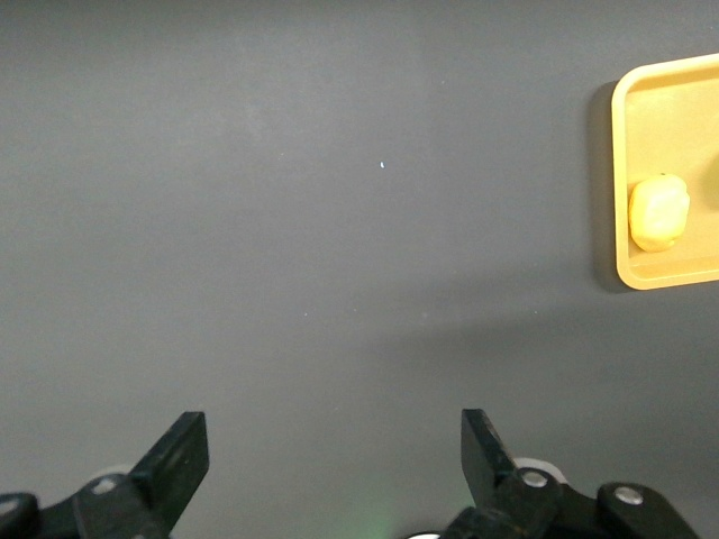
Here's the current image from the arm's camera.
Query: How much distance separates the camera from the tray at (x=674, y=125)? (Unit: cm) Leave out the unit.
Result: 52.0
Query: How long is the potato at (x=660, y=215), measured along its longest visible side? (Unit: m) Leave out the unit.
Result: 0.089
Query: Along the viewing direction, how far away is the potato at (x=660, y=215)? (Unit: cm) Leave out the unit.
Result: 50.1
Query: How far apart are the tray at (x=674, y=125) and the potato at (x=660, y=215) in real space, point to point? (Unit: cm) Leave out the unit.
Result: 11.7
